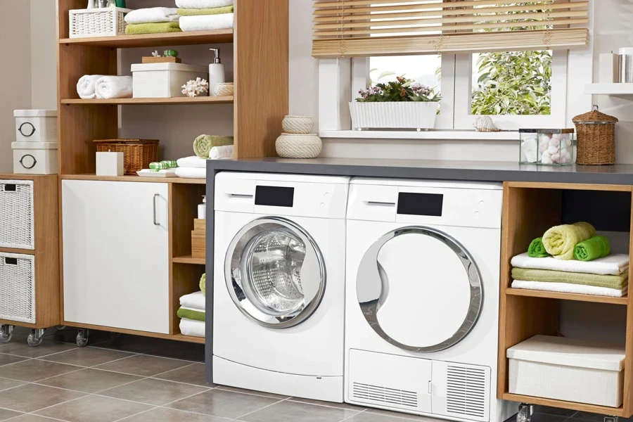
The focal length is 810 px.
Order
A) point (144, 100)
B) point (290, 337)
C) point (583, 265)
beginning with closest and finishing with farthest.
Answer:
1. point (583, 265)
2. point (290, 337)
3. point (144, 100)

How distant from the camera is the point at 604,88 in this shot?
292 centimetres

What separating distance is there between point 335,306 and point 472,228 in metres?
0.61

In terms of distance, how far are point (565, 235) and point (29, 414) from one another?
196cm

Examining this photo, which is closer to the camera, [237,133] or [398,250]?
[398,250]

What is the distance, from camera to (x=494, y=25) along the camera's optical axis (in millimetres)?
3309

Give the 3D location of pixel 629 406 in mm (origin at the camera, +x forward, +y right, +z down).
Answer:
(2594, 1002, 626)

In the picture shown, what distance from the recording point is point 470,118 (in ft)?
11.6

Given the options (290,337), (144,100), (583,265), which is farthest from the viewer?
(144,100)

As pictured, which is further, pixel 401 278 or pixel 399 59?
pixel 399 59

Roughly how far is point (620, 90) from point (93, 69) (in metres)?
2.50

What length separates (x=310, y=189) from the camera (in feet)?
9.89

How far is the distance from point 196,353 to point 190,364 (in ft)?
0.68

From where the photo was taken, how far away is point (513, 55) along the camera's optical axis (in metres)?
3.82

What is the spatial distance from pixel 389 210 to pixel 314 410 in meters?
0.78

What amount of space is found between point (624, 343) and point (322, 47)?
177 centimetres

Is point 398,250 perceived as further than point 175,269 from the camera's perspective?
No

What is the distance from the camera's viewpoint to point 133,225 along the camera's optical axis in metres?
3.61

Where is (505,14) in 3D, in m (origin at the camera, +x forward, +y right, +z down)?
(3.34, 0.78, -0.81)

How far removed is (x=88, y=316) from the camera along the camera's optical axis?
3.79m

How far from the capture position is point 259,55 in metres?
3.54

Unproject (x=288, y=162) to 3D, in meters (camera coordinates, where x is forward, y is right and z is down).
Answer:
(3.13, -0.11, -0.19)

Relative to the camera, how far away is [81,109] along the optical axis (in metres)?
3.98
